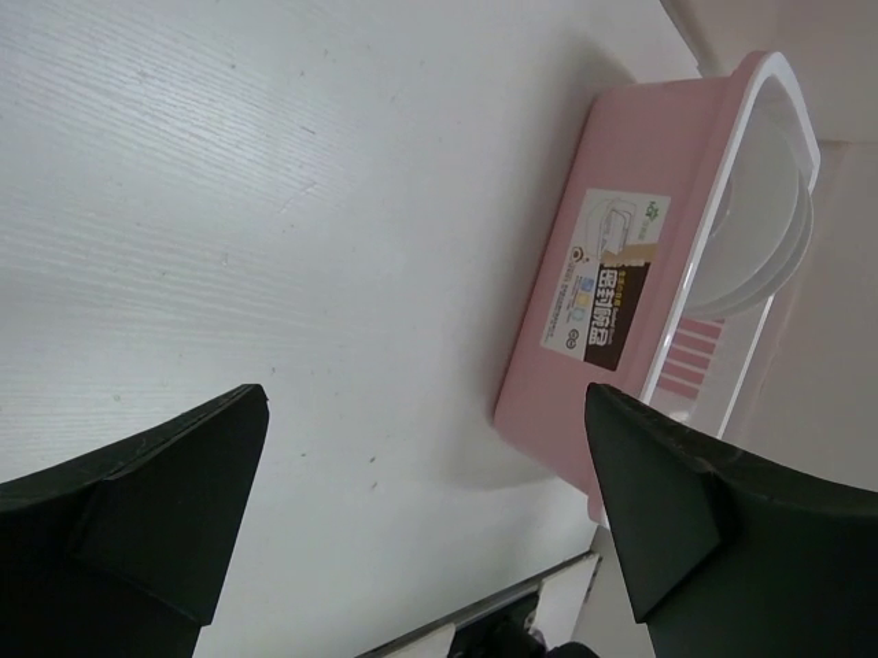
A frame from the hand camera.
Relative to the gripper, how far over to the left or right is the label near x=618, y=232? (in centimeters) Roughly is fine. Tell me briefly.
Answer: Approximately 16cm to the right.
How far off is the label from whoever took this picture? (in centimeters) Roughly is fine. Tell me briefly.
Answer: Close to 46cm.
